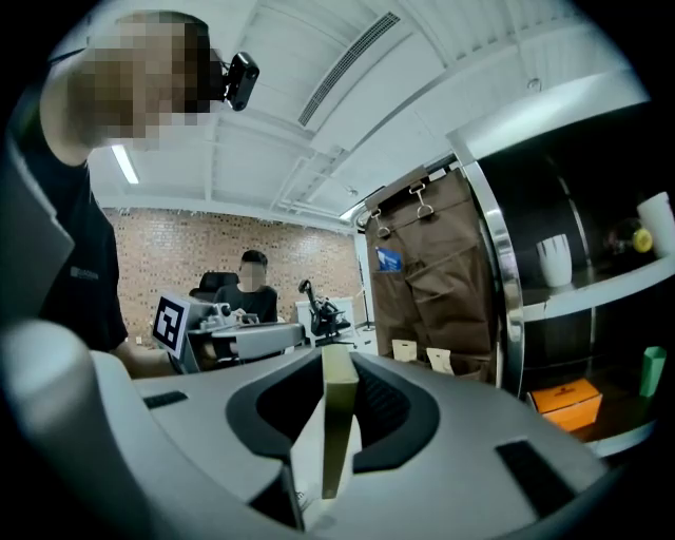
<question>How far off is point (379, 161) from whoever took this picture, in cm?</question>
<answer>224.3 cm</answer>
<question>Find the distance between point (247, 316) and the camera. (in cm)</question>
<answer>76.0 cm</answer>
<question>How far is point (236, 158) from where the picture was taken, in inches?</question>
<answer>70.5 in</answer>
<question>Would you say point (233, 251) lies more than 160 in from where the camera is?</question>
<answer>No</answer>
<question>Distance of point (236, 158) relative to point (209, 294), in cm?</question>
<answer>195.8 cm</answer>
